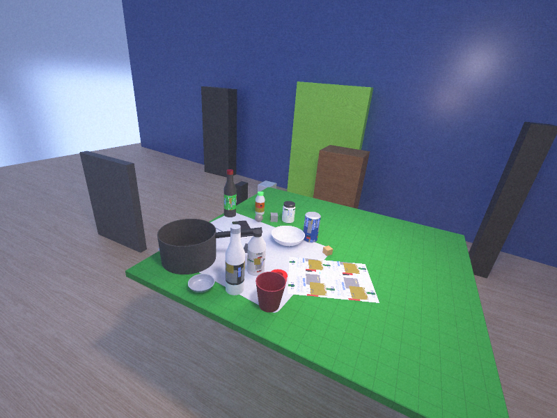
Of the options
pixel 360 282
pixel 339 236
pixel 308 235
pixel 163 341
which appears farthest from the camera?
pixel 163 341

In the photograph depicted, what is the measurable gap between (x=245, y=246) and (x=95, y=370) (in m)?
1.038

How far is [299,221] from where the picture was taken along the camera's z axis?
1.379 m

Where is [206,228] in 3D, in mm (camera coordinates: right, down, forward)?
(-281, 75, 1082)

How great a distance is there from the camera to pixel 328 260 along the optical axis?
1089 mm

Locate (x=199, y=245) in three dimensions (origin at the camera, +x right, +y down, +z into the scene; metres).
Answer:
(-0.263, 0.122, 0.926)

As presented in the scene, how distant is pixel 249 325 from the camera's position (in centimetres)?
77.8

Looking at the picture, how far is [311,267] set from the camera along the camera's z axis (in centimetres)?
104.0

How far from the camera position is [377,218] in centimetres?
148.2

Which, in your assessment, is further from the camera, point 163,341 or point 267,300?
point 163,341

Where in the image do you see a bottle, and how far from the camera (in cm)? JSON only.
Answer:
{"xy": [256, 254], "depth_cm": 93.7}

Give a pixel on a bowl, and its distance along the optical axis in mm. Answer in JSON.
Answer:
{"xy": [201, 283], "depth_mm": 916}

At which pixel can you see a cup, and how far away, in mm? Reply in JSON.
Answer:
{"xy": [270, 283], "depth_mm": 865}

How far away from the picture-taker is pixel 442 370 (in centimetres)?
69.4

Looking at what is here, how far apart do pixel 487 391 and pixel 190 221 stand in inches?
39.89

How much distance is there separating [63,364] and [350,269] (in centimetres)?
150.0

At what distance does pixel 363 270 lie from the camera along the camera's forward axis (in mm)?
1048

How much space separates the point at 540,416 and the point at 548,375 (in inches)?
12.65

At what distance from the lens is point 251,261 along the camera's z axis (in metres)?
0.953

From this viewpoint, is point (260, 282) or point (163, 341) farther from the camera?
point (163, 341)
